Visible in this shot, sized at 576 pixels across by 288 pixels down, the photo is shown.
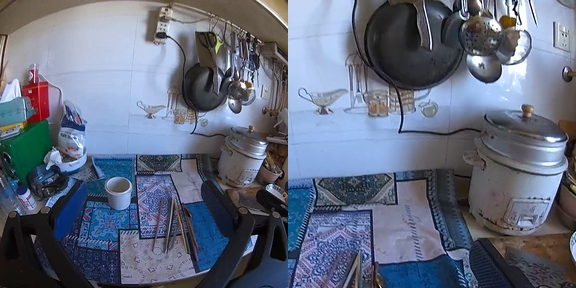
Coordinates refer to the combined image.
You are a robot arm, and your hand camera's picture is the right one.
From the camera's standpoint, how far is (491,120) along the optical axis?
0.57m

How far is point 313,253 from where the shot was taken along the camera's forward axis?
444 millimetres

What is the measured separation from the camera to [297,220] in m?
0.54

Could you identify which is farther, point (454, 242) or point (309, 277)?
point (454, 242)

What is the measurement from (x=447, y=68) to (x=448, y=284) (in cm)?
48.2

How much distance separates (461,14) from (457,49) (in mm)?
88

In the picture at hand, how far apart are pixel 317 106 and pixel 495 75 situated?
0.47m

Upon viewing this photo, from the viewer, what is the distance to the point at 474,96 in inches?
26.24

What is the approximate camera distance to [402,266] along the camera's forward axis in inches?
17.83

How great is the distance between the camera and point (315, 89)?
1.830 ft

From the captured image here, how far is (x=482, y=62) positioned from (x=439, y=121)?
8.12 inches

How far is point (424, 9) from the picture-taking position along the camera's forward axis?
0.46m

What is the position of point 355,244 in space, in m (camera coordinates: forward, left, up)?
(0.493, 0.169, -0.231)

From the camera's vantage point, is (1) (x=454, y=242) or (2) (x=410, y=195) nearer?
(1) (x=454, y=242)

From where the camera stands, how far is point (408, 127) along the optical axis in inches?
25.86

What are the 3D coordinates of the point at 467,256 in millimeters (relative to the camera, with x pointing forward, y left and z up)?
(495, -90, -244)

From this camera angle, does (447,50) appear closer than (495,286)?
No
